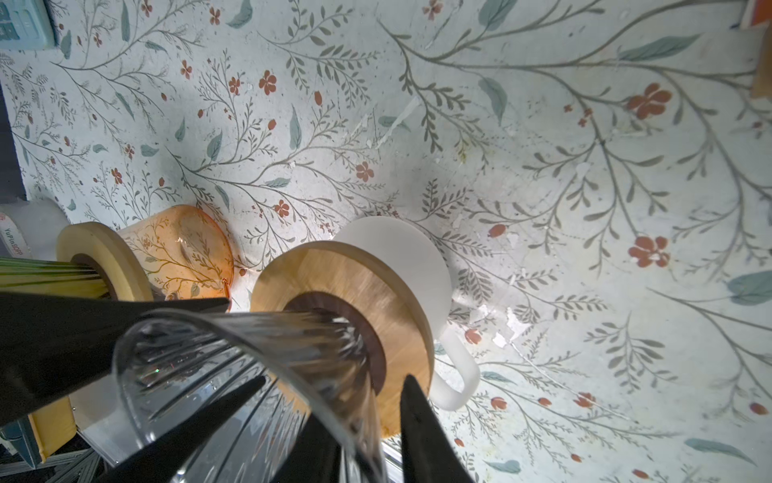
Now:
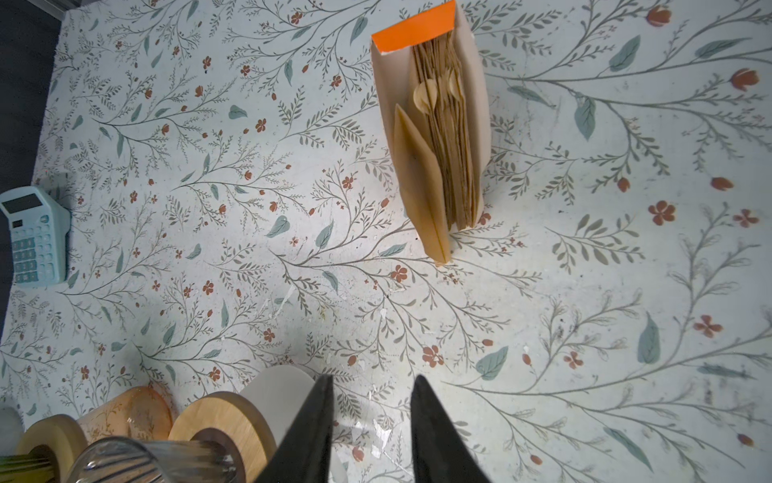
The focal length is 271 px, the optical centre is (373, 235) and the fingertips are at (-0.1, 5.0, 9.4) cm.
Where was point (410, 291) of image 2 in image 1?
[658, 140]
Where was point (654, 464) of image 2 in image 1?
out of view
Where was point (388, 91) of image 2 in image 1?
out of view
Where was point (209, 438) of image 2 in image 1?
[321, 305]
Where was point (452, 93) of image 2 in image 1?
out of view
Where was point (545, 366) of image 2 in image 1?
out of view
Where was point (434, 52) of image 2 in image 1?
out of view
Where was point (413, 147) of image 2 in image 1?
out of view
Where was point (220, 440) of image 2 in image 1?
[341, 311]
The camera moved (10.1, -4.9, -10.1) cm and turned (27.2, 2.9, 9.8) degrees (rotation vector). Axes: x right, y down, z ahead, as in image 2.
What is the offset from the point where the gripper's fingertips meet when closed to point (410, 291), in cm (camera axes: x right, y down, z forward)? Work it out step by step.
In image 1: (658, 140)
Lens distortion: small
Without the rotation = (658, 140) rotated by (-27.2, -2.9, -9.8) degrees = (603, 233)
Disparity in x = 603 − 410 = 193 px
Pixels from centre = 603 − 373 = 230 px
Depth = (focal length × move right − pixels from centre × move ahead) ÷ disparity = (271 × 10.1 − 230 × (-10.1)) ÷ 193 = (2737.1 − (-2323)) ÷ 193 = 5060.1 ÷ 193 = 26.2 cm
Right of the camera ≈ 3.6 cm
Down from the camera ≈ 5.1 cm
Offset = (right, down, depth) − fingertips = (3.6, 5.1, 26.2) − (-0.1, 5.0, 9.4) = (3.7, 0.1, 16.8) cm
Between the fingers? no
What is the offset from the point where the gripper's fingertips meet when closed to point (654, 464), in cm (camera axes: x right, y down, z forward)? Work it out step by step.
In image 1: out of view, so can't triangulate
Depth by eye ≈ 19.3 cm
Right of the camera ≈ 20.1 cm
Down from the camera ≈ 15.3 cm
Offset = (right, down, depth) − fingertips = (20.1, 15.3, 19.3) − (-0.1, 5.0, 9.4) = (20.2, 10.3, 9.9) cm
Between the fingers? no
